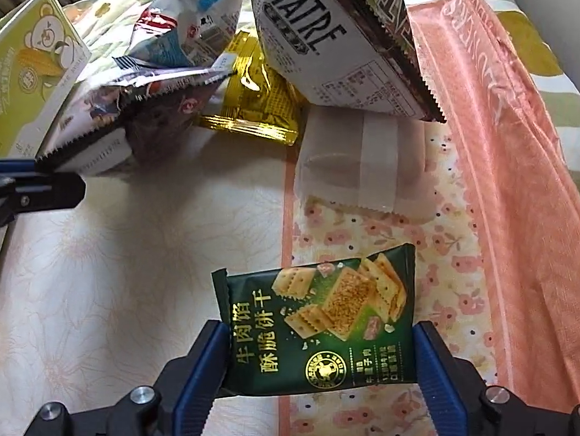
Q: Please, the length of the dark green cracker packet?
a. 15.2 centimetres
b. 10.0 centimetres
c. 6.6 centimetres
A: c.
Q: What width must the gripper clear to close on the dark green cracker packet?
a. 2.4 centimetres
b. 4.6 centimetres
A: b.
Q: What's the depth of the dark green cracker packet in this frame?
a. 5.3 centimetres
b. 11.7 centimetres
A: b.
